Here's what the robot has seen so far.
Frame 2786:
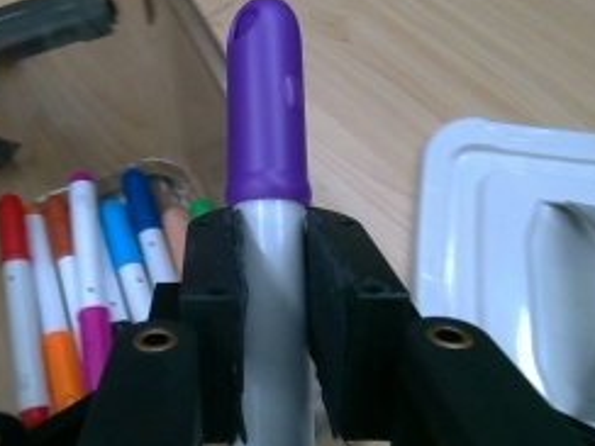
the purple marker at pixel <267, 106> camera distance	4 inches
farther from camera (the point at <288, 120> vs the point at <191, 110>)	the point at <191, 110>
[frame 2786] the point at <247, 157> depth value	4 inches
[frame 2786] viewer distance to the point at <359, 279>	3 inches
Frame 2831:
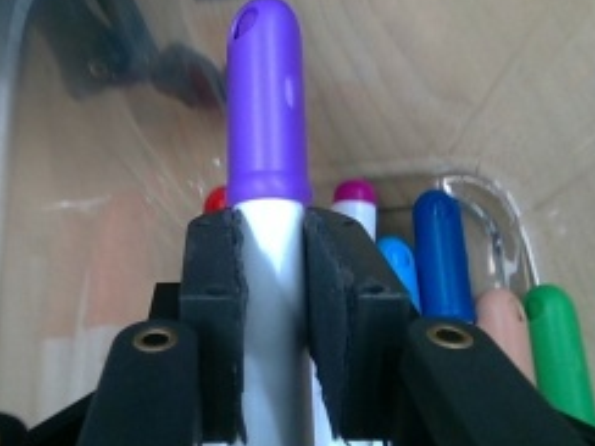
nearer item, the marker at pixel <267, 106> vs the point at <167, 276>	the marker at pixel <267, 106>
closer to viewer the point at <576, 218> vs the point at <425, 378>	the point at <425, 378>
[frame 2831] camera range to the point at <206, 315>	3 inches
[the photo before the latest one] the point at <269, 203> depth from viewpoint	4 inches
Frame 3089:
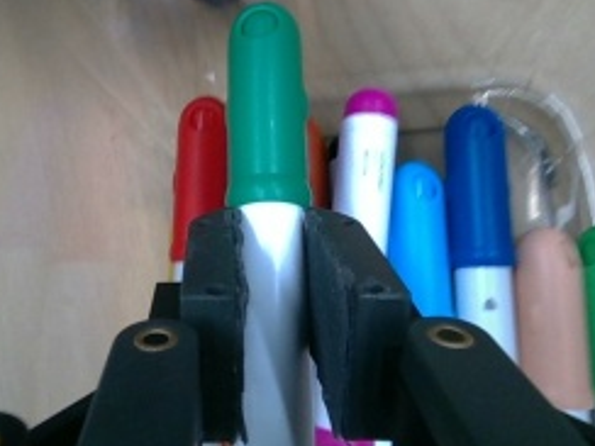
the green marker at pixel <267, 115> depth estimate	4 inches
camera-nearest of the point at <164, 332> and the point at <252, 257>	the point at <164, 332>
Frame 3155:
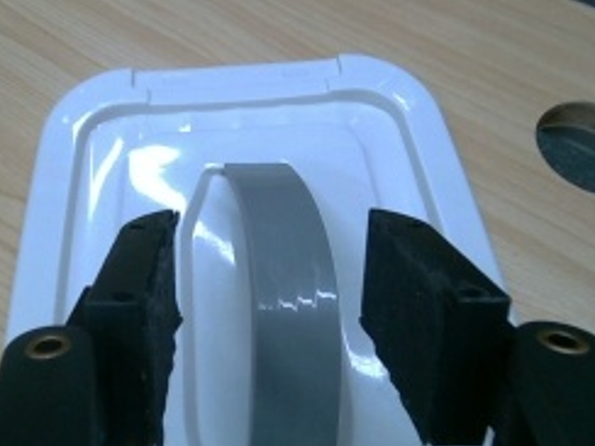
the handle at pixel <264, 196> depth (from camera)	7 inches
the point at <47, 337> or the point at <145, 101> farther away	the point at <145, 101>
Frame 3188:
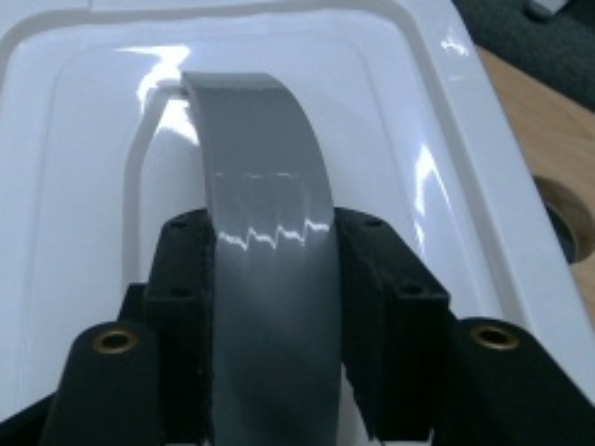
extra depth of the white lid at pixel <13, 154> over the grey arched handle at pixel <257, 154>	3 inches
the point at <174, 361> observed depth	3 inches
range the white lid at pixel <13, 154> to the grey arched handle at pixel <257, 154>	5 inches
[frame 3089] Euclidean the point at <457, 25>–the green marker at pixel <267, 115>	4 inches
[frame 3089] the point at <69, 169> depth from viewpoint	7 inches
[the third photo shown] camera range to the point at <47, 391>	7 inches
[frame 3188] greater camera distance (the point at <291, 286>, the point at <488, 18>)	the point at <488, 18>
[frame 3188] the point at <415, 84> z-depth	9 inches
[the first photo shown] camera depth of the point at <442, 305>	12 inches
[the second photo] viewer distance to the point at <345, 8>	9 inches
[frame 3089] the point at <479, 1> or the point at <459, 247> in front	the point at <459, 247>
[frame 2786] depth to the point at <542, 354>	12 inches
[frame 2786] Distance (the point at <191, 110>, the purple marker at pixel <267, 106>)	7 inches
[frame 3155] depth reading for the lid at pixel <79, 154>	8 inches
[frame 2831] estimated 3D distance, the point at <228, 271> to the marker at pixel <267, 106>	2 inches
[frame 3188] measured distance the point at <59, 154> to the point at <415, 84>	6 inches
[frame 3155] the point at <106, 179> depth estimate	8 inches
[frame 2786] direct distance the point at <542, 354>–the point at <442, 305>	2 inches
